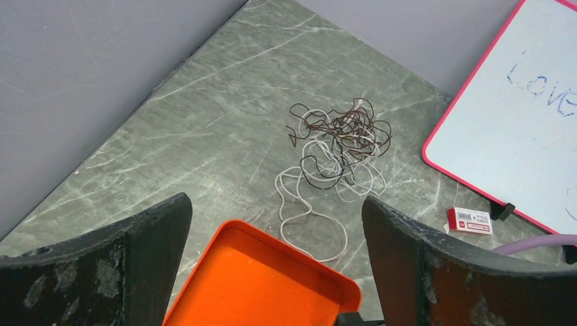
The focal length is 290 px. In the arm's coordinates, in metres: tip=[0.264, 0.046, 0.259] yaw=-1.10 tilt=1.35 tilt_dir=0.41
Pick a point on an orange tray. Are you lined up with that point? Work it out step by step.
Orange tray: at (257, 284)
Going straight down, the gripper lands at: (229, 263)
Error right in the picture ≈ 0.037 m
Error up in the picture ≈ -0.023 m
Picture right, in the arm's axes = (cos(yaw), sin(yaw)) = (cos(-1.10), sin(-1.10)) = (0.454, -0.891)
Picture up, in the arm's axes = (-sin(yaw), cos(yaw)) = (0.891, 0.454)
Move = error right × picture right + error up × picture up = 0.037 × (0.454, -0.891) + (-0.023) × (0.891, 0.454) = (-0.004, -0.043) m
Target = tip + move = (0.264, 0.046) + (-0.004, -0.043) = (0.260, 0.003) m
Distance to move = √((-0.004)² + (-0.043)²) = 0.043 m
Lined up (within 0.02 m)? 0.043 ≥ 0.02, so no
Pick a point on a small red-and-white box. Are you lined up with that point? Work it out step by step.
Small red-and-white box: at (467, 220)
Going straight down, the gripper lands at: (229, 263)
Error right in the picture ≈ 0.369 m
Error up in the picture ≈ 0.081 m
Picture right, in the arm's axes = (cos(yaw), sin(yaw)) = (cos(-1.10), sin(-1.10)) = (0.454, -0.891)
Picture up, in the arm's axes = (-sin(yaw), cos(yaw)) = (0.891, 0.454)
Move = error right × picture right + error up × picture up = 0.369 × (0.454, -0.891) + 0.081 × (0.891, 0.454) = (0.240, -0.292) m
Target = tip + move = (0.264, 0.046) + (0.240, -0.292) = (0.504, -0.246) m
Distance to move = √(0.240² + (-0.292)²) = 0.378 m
Lined up (within 0.02 m)? 0.378 ≥ 0.02, so no
